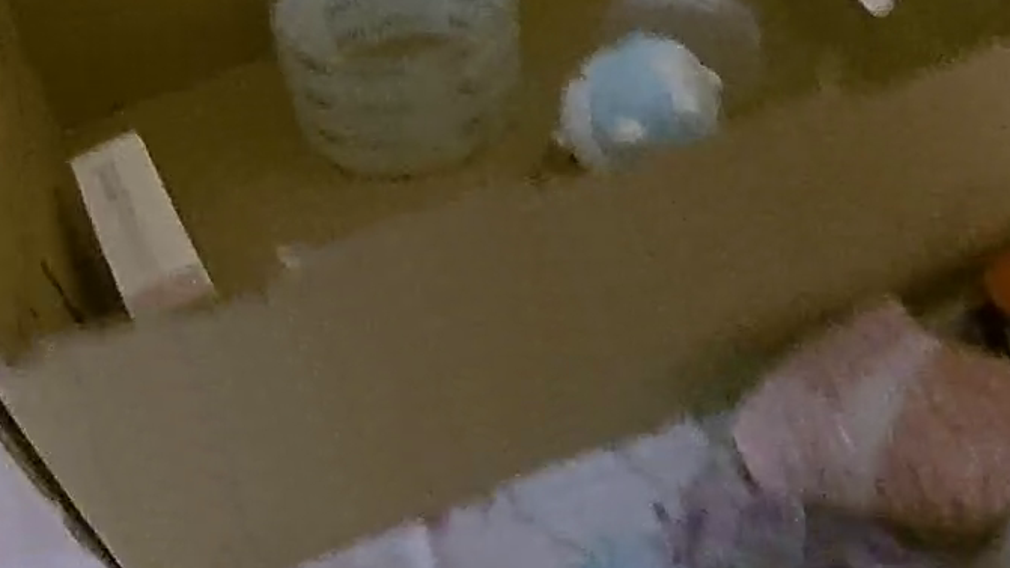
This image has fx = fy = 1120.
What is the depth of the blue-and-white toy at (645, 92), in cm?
33.7
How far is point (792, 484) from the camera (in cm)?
25.9
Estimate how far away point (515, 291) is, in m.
0.23
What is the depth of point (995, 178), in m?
0.27
